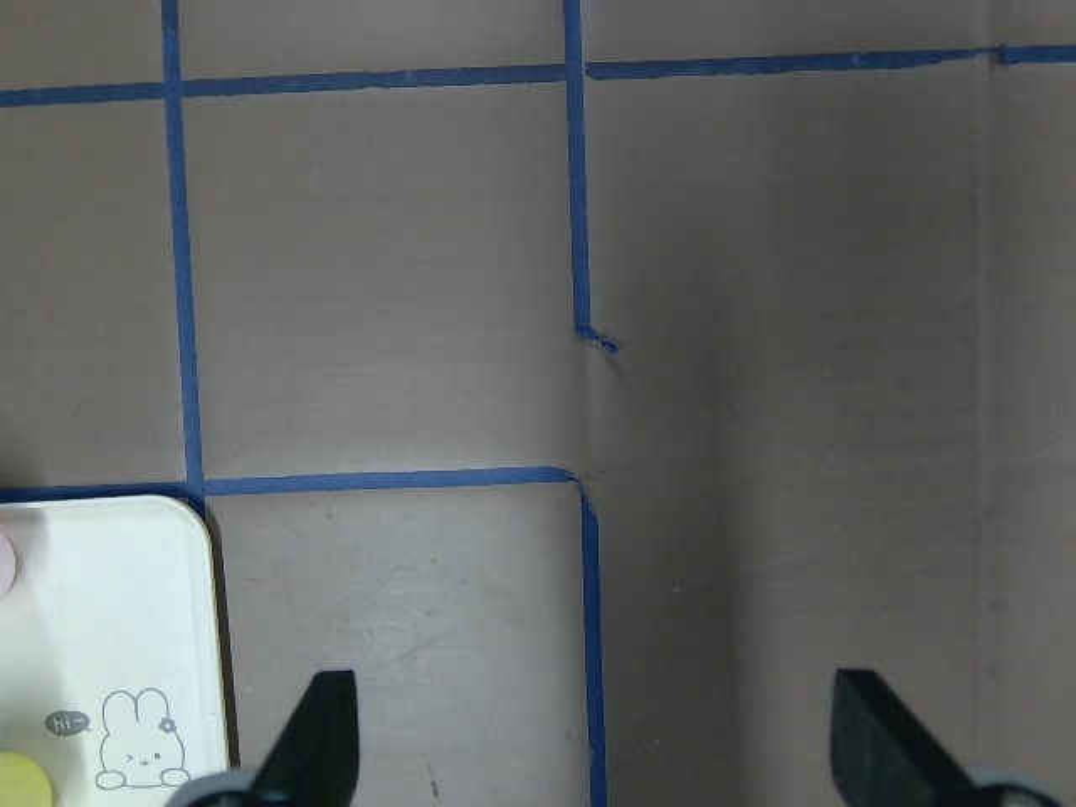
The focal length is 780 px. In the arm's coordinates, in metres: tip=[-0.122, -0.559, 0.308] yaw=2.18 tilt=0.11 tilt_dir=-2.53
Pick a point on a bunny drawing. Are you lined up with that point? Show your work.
Bunny drawing: pixel (143, 755)
Going straight down, the gripper lands at: (567, 500)
Error right in the picture ≈ -0.268 m
Error up in the picture ≈ -0.155 m
Picture right, in the arm's axes = (cos(yaw), sin(yaw)) = (cos(2.18), sin(2.18)) = (-0.572, 0.820)
Picture up, in the arm's axes = (-sin(yaw), cos(yaw)) = (-0.820, -0.572)
Move = error right · picture right + error up · picture up = -0.268 · (-0.572, 0.820) + (-0.155) · (-0.820, -0.572) = (0.280, -0.131) m
New position = tip + move = (-0.122, -0.559) + (0.280, -0.131) = (0.158, -0.690) m
Distance to move = √(0.280² + (-0.131)²) = 0.309 m
Lined up (within 0.02 m)? 0.309 ≥ 0.02, so no
